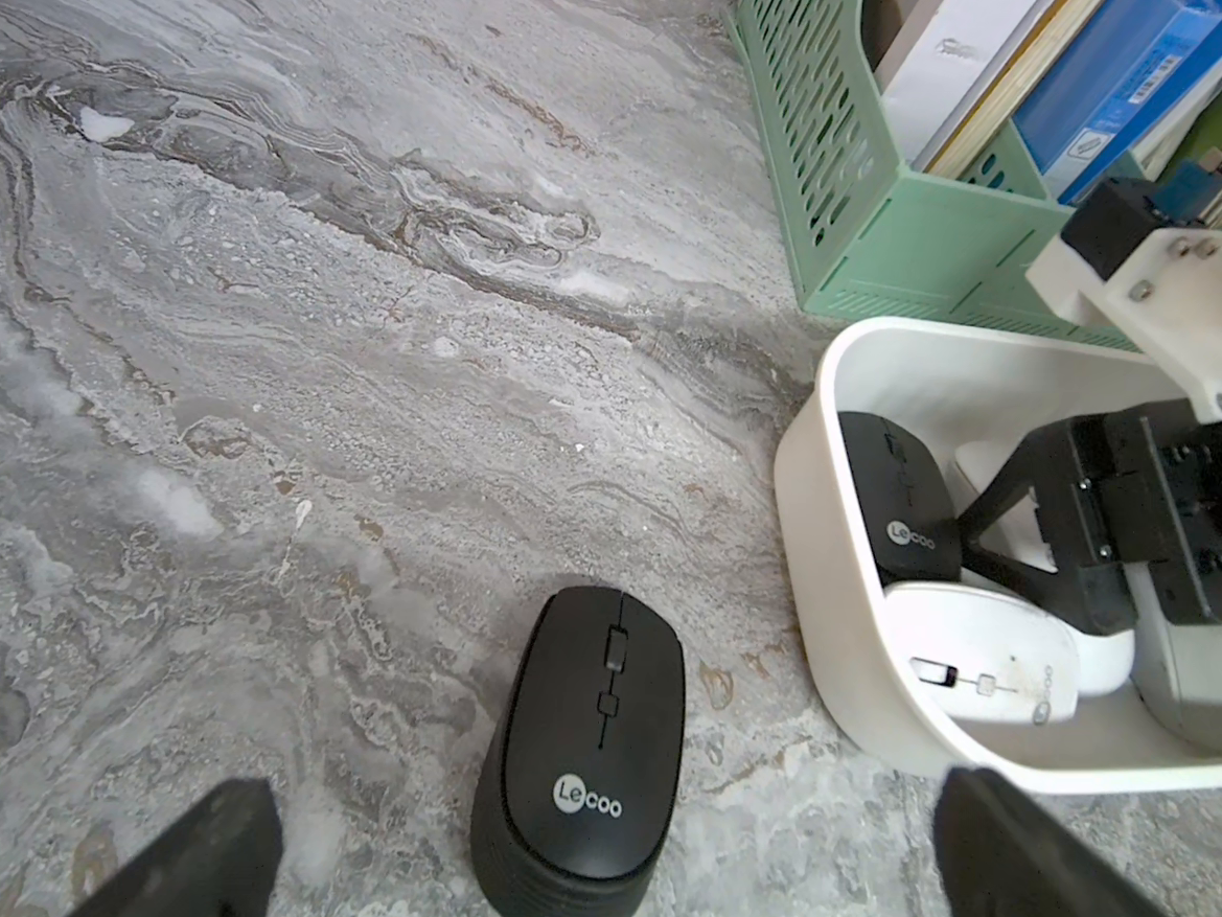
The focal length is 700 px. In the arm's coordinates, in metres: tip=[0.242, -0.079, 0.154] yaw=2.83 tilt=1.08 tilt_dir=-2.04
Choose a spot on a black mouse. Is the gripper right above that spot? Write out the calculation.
Black mouse: pixel (578, 783)
Spot straight below the gripper: (487, 850)
Offset right in the image ≈ 0.023 m
Offset up in the image ≈ 0.015 m
Image right, in the arm's axes = (cos(yaw), sin(yaw)) = (cos(2.83), sin(2.83)) = (-0.952, 0.307)
Image up, in the arm's axes = (-sin(yaw), cos(yaw)) = (-0.307, -0.952)
Move = offset right · image right + offset up · image up = 0.023 · (-0.952, 0.307) + 0.015 · (-0.307, -0.952) = (-0.027, -0.007) m
New position = tip + move = (0.242, -0.079) + (-0.027, -0.007) = (0.215, -0.086) m
Length of the move = √((-0.027)² + (-0.007)²) = 0.028 m
Lined up (within 0.02 m)? 0.028 ≥ 0.02, so no
